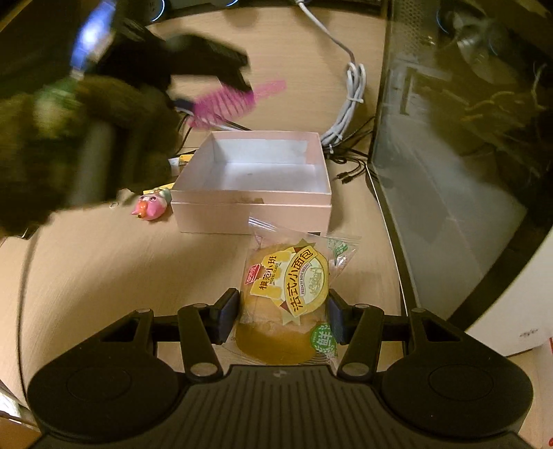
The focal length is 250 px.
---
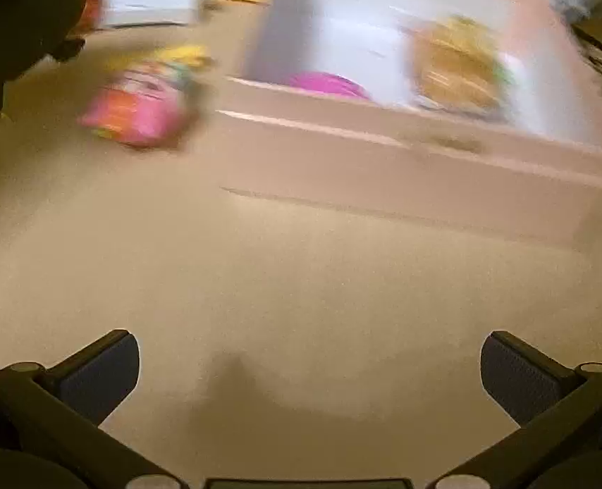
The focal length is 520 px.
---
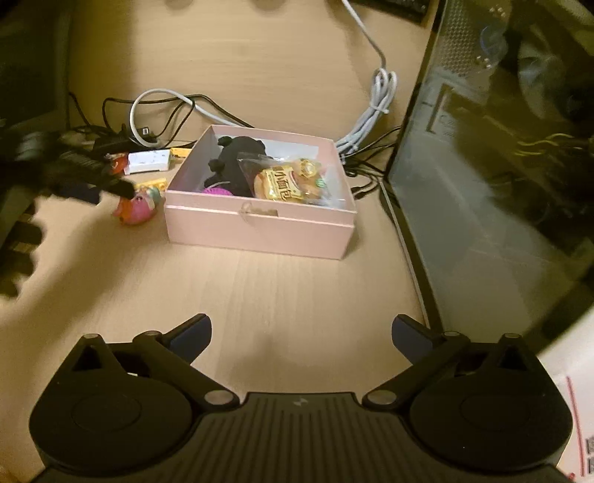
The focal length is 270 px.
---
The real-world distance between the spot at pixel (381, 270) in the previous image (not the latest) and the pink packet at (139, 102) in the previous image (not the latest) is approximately 5.9 in.
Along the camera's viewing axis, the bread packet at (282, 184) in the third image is 12.3 in out.
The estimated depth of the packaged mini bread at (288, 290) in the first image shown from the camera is 4.7 in.
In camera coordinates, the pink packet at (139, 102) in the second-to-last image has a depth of 10.3 in.
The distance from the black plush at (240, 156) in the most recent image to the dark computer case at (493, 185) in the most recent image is 11.3 in.
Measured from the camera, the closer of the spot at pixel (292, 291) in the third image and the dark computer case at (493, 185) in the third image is the dark computer case at (493, 185) in the third image.
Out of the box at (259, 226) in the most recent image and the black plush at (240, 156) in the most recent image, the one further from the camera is the black plush.
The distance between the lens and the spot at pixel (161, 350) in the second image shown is 8.6 in.
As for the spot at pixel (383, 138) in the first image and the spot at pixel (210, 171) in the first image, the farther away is the spot at pixel (210, 171) in the first image.
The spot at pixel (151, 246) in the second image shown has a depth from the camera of 9.8 in.
